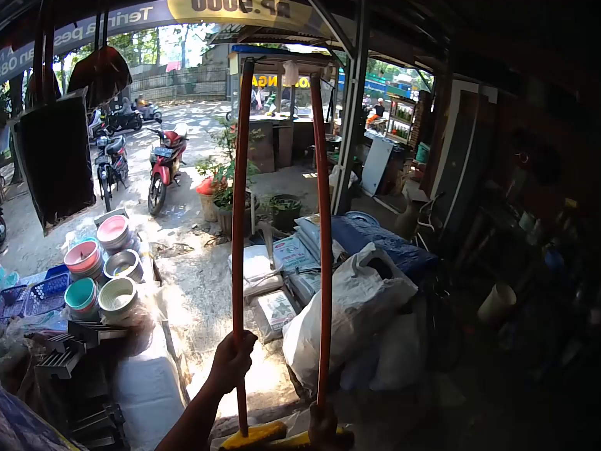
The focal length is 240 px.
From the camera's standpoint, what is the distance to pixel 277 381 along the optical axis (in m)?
1.280

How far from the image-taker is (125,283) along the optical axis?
1.011m

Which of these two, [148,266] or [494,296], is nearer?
[148,266]

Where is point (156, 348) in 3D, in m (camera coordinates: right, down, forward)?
(-0.736, 0.643, 0.952)

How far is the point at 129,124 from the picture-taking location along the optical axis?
21.696 feet

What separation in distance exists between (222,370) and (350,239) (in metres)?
1.555

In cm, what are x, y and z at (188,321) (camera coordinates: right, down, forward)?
(-82.3, 71.6, 153.5)

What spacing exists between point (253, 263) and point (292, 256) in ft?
1.210

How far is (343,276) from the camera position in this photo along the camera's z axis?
117.9cm

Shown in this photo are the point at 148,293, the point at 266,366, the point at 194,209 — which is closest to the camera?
the point at 148,293

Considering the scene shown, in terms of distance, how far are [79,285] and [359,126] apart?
7.313ft

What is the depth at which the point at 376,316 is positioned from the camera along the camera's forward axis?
103.7 cm

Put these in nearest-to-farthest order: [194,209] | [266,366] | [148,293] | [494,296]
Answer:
[148,293] < [266,366] < [494,296] < [194,209]

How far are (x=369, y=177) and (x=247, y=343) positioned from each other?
3.651 meters

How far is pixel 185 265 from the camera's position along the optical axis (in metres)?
2.007

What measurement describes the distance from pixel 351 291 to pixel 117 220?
1.508 meters

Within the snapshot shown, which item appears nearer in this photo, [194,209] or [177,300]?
[177,300]

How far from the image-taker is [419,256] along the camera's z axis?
139.9 centimetres

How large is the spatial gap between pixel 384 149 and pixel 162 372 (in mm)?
3635

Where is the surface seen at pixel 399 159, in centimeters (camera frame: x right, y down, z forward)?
(150.9, -98.9, 328.7)

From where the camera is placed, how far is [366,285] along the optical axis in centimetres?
109.1

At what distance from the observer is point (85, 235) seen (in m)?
1.133
